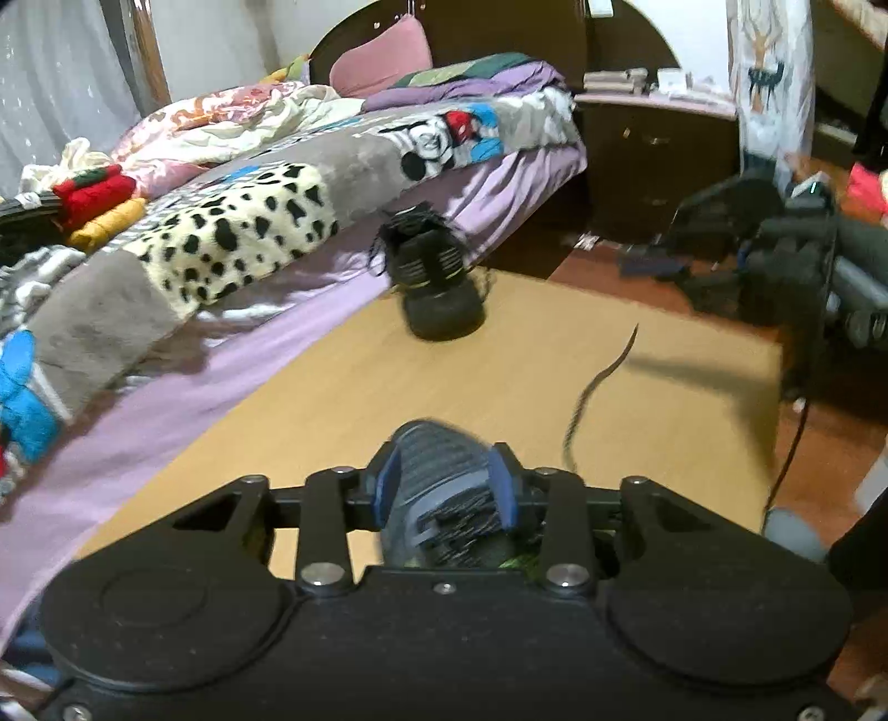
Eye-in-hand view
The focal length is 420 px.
teleop here, will the black sneaker at (423, 264) fit between the pads at 2 inches open? Write 1 for yes and 0 for no. 0
Let me know the depth of the black sneaker at (423, 264). Around 16.4 inches
